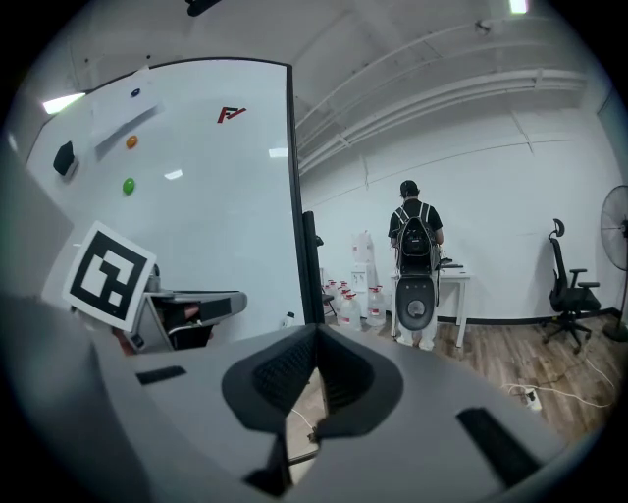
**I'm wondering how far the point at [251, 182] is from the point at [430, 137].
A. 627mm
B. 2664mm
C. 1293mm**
B.

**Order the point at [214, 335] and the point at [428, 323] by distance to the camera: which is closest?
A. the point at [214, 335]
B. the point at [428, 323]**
A.

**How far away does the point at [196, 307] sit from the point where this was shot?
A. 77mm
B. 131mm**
B.

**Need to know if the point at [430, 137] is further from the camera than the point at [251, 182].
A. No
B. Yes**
B.

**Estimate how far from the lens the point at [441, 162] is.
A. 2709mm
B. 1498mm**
B.

